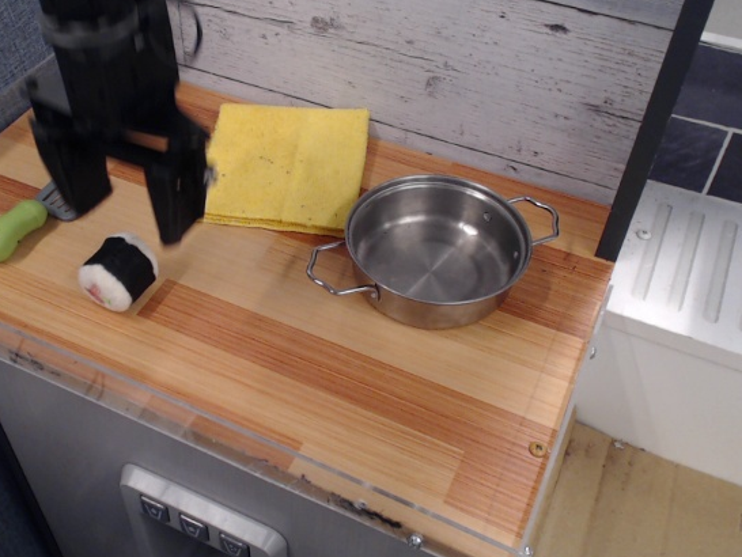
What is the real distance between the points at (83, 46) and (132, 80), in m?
0.032
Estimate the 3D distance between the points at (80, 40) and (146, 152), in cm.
6.4
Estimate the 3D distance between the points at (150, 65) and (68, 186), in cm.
8.0
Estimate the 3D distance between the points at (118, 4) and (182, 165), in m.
0.072
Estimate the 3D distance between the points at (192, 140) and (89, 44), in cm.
5.6
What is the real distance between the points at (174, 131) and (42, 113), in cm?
7.8
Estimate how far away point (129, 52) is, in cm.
35.1
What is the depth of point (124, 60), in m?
0.349
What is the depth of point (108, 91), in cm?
34.9
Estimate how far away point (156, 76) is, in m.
0.373
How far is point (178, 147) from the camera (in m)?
0.366
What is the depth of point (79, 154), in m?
0.405
